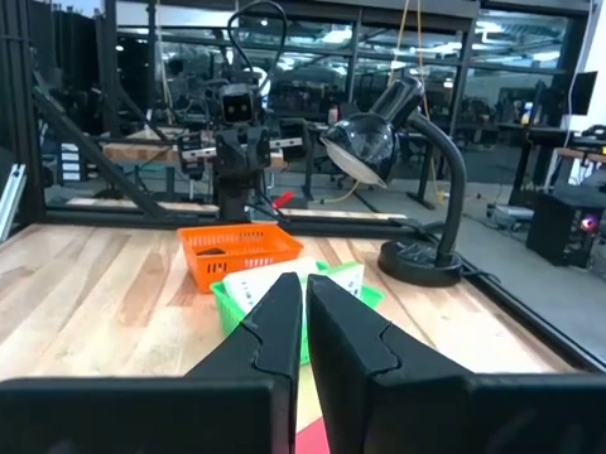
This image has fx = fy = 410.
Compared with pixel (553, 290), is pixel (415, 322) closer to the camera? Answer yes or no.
Yes

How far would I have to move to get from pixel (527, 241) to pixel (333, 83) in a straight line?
2.21 meters

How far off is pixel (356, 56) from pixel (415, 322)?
3.96 meters

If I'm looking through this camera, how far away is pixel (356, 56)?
4.03 meters

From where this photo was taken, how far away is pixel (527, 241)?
3.45 meters

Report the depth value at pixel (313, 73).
3.97 meters

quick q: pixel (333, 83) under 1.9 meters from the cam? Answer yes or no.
No

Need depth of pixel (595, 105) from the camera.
3.80 meters

